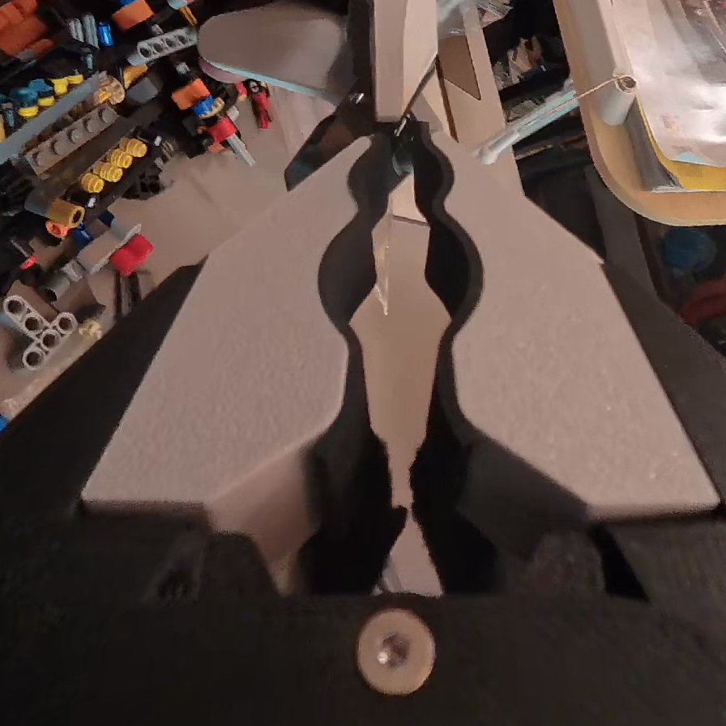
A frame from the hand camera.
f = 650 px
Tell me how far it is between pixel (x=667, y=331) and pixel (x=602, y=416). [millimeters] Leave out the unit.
18
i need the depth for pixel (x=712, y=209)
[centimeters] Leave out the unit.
35.4
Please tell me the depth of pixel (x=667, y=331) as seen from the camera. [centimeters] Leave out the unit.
8.3
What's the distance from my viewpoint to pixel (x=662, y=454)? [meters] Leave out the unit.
0.071
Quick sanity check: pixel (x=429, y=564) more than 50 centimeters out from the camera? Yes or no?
no
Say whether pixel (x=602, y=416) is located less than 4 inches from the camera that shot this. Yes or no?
yes
